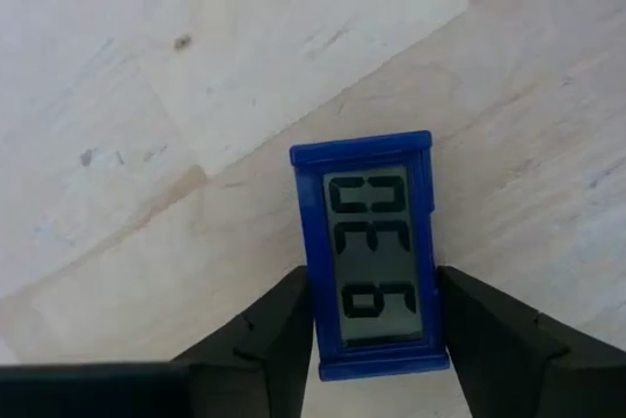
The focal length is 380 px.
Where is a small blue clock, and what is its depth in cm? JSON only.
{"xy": [364, 256], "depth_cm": 9.6}
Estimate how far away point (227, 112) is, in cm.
11.2
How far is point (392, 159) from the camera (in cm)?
9.4
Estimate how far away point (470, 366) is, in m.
0.084
